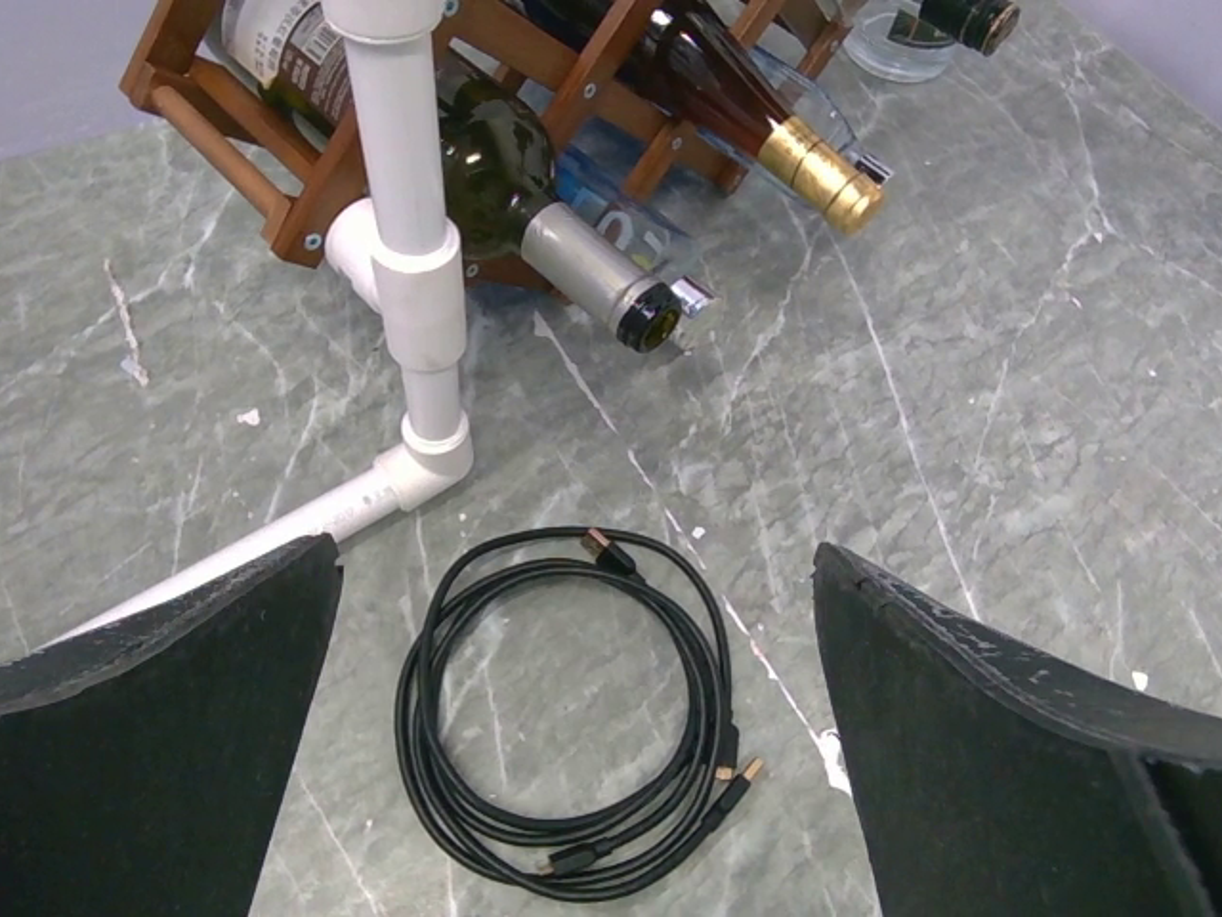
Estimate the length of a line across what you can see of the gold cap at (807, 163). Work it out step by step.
Actual span ~ 6.4 cm
Endpoints: (773, 134), (869, 216)
Span in pixels = sqrt((869 - 773)**2 + (216 - 134)**2) = 126 px
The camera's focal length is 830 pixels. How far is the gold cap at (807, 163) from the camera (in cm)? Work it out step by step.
Depth = focal length * actual span / span in pixels = 830 * 6.4 / 126 = 42.2 cm
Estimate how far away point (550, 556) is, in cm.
43.7
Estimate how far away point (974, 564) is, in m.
0.457
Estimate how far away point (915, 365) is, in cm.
52.3
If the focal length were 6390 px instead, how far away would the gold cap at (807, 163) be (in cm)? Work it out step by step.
Depth = focal length * actual span / span in pixels = 6390 * 6.4 / 126 = 324.6 cm
